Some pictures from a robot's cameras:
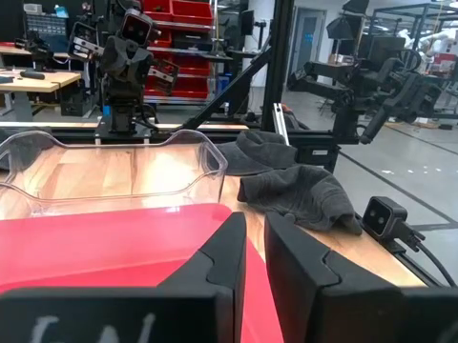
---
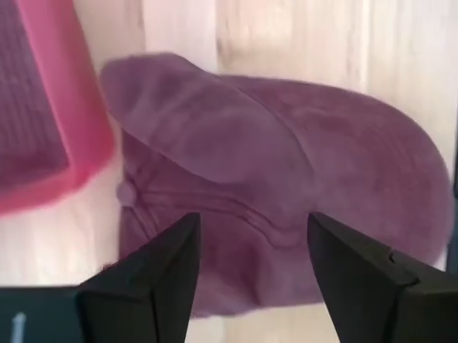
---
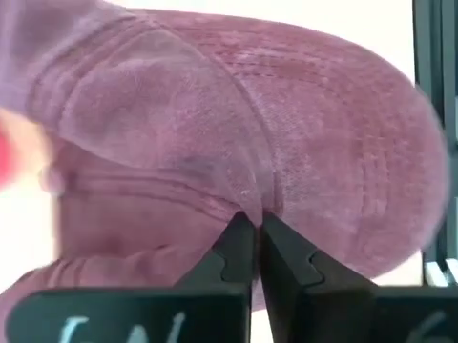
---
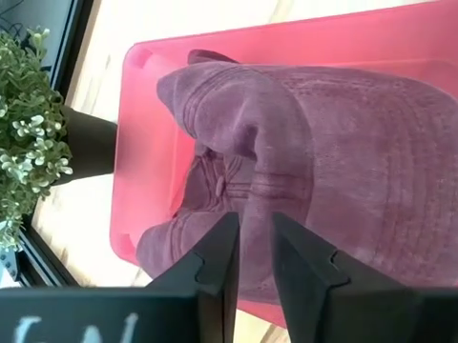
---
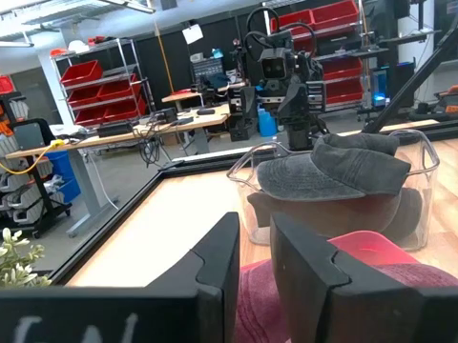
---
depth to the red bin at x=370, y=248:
295 mm
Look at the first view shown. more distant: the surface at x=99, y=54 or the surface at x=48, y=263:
the surface at x=99, y=54
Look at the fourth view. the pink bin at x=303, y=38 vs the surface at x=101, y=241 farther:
the surface at x=101, y=241
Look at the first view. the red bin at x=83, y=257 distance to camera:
307 mm
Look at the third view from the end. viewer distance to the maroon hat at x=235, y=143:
112 mm
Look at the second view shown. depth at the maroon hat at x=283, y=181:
165 mm
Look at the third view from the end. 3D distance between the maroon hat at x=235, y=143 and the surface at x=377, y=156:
60 mm
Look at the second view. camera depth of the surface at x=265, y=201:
171 mm
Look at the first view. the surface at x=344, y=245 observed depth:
418 mm
